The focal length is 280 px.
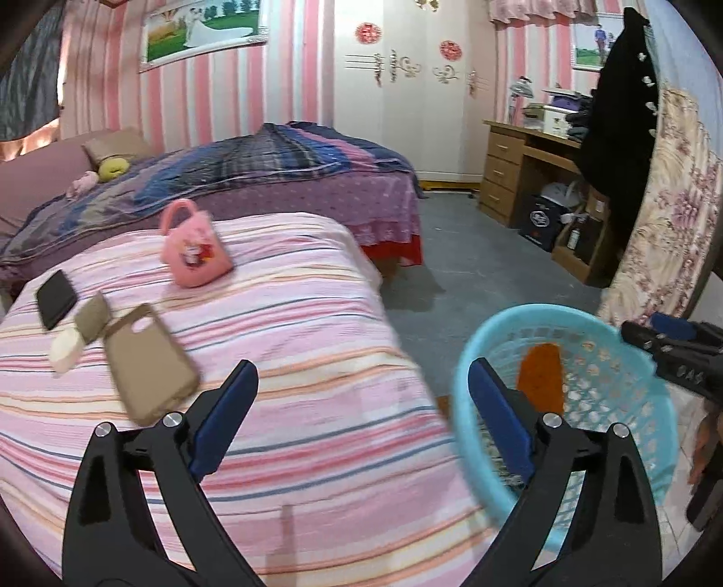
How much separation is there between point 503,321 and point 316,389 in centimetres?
17.4

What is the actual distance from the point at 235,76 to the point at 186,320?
108.77 inches

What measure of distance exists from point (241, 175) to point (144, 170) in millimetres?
924

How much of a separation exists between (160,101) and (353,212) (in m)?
2.60

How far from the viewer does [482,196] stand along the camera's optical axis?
197.4cm

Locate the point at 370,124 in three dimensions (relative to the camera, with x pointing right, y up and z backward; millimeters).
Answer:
(77, 1303, -1965)

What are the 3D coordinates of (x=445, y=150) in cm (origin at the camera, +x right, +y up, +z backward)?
(76.5, 124.4, -224.5)

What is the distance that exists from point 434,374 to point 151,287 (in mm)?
742

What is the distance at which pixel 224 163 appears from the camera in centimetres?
81.5

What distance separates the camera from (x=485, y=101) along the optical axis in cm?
203.0

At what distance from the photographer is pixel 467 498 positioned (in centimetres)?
11.9

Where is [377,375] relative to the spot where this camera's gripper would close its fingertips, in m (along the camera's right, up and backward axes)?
(0.012, -0.029, -0.065)

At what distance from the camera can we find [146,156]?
5.881ft

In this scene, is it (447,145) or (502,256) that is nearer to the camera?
(502,256)

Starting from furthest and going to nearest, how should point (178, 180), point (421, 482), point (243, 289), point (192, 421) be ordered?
point (178, 180)
point (243, 289)
point (421, 482)
point (192, 421)

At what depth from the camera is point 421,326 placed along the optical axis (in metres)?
0.95

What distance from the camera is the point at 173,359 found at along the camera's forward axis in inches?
7.58

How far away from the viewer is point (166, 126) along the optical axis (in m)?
1.88

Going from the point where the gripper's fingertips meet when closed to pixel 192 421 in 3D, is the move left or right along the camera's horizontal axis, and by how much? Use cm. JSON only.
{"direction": "left", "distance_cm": 5.0}

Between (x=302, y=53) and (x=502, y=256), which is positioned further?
(x=302, y=53)

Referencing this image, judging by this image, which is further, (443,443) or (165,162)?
(165,162)

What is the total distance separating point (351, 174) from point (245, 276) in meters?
0.64

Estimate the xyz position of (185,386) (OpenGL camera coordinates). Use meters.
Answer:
(-0.131, -0.074, -0.169)

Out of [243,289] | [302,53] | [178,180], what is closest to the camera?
[243,289]

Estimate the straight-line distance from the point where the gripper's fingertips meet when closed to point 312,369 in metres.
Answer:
0.08

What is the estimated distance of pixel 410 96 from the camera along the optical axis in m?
1.90

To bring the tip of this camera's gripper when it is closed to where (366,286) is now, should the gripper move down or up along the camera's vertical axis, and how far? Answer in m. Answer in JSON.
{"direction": "up", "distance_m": 0.036}
